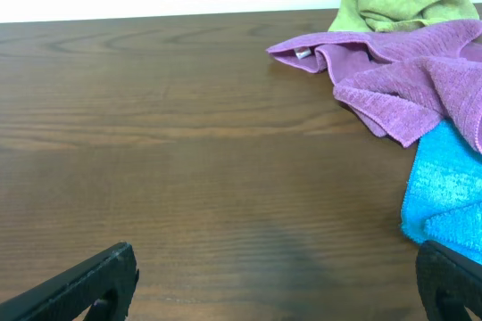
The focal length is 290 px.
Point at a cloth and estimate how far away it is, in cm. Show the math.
Position in the image: (380, 16)
Endpoints: (336, 16), (478, 16)
Size in the image = 478 − 336 = 142 px
Real size ≈ 20.9 cm
Distance = focal length × real size ÷ size in the image = 290 × 20.9 ÷ 142 = 42.7 cm
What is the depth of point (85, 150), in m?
0.305
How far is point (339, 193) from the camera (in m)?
0.266
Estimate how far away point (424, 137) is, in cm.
30.2
